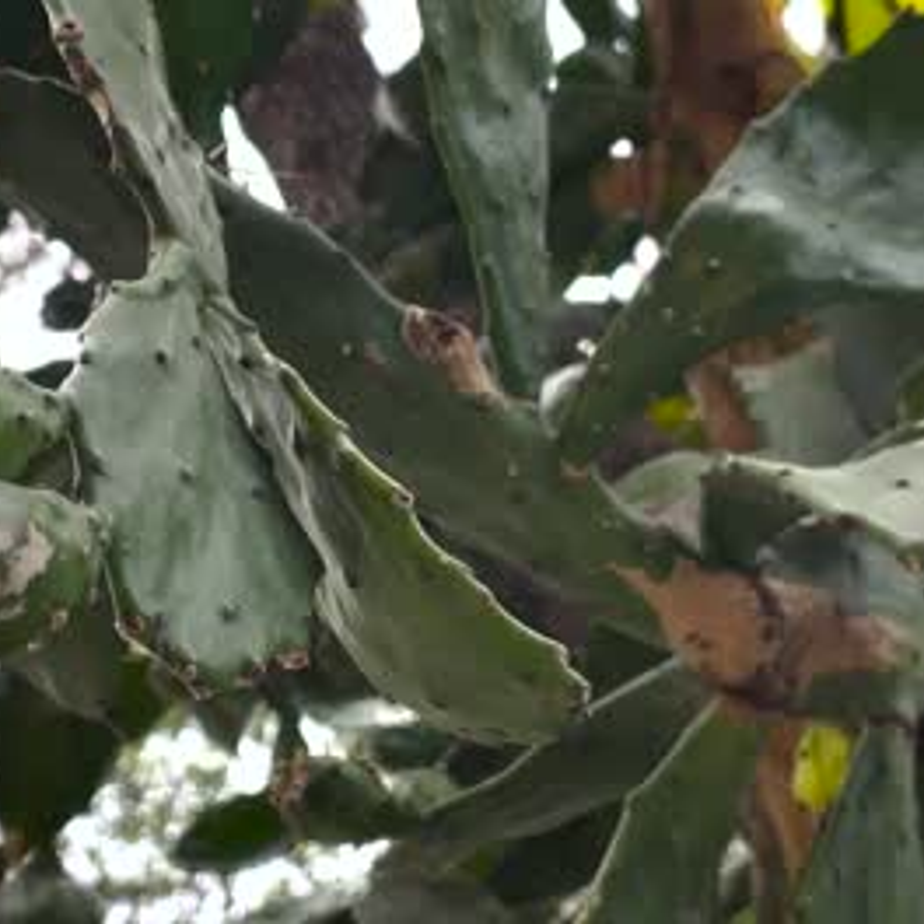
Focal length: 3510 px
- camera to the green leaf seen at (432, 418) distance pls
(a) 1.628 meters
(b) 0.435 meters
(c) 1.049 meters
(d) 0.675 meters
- c
